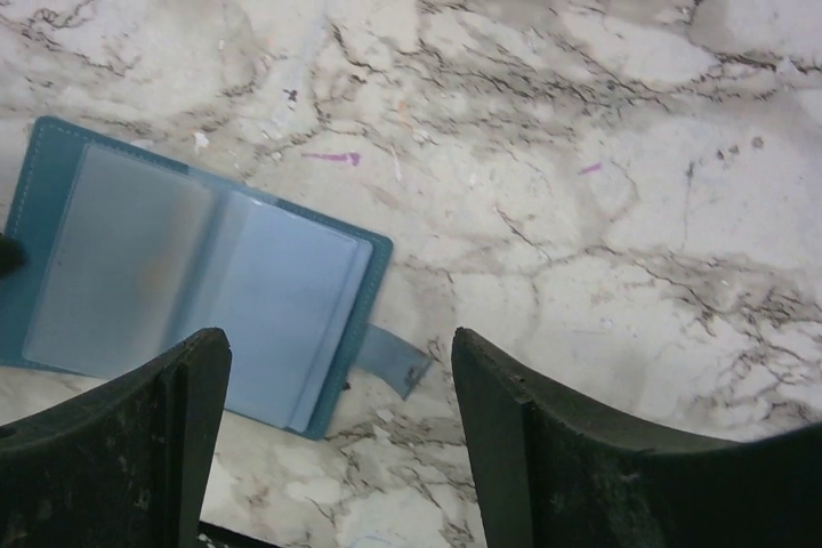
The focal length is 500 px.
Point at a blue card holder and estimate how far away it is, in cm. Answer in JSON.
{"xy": [142, 251], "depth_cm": 22.2}
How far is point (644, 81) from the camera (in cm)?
23.2
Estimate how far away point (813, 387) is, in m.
0.253
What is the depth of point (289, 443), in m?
0.244
